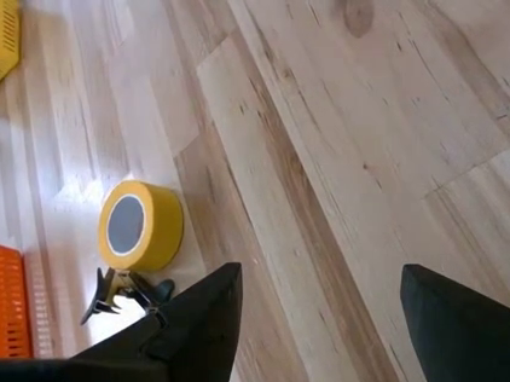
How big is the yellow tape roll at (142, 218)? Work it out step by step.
True size: about 5.5 cm
Edges: (132, 269), (149, 185)
Size in the image = sqrt((149 - 132)^2 + (269 - 185)^2) = 86 px
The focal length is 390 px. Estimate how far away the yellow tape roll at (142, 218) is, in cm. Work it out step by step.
Distance from the camera = focal length * true size / size in the image = 390 * 5.5 / 86 = 24.9 cm
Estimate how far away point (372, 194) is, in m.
0.193
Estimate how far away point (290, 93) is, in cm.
23.1
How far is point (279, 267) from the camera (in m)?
0.218
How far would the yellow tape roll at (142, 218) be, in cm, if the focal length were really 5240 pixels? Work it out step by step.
Distance from the camera = focal length * true size / size in the image = 5240 * 5.5 / 86 = 335.1 cm
